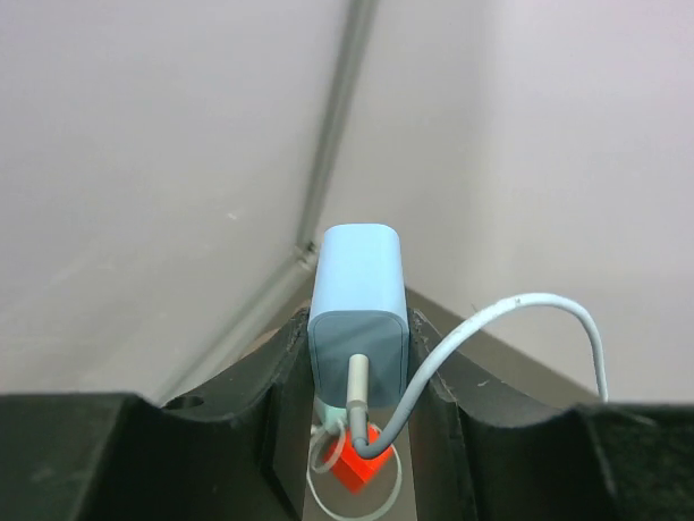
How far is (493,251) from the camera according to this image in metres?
0.697

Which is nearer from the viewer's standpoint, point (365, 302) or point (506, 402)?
point (506, 402)

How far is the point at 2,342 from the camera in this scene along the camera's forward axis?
0.345 m

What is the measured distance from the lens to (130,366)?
0.529m

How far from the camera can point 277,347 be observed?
10.7 cm

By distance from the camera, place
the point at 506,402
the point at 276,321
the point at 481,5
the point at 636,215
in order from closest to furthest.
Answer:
1. the point at 506,402
2. the point at 481,5
3. the point at 636,215
4. the point at 276,321

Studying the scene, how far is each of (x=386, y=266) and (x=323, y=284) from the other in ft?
0.067

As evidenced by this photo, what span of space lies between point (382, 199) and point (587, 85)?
1.108 feet

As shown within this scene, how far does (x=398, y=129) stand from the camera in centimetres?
64.6

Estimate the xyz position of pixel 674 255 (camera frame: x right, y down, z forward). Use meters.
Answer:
(0.432, -0.006, 0.568)

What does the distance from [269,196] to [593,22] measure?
17.48 inches

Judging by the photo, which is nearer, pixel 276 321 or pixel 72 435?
pixel 72 435

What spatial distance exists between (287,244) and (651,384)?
657mm

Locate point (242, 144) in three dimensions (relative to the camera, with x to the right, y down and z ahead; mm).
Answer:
(-119, -131, 504)

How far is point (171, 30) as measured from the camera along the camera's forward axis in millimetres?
336

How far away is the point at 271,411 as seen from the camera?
7.9cm

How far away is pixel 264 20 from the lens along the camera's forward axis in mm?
425

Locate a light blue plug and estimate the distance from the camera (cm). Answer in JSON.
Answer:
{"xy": [354, 312], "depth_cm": 12.1}
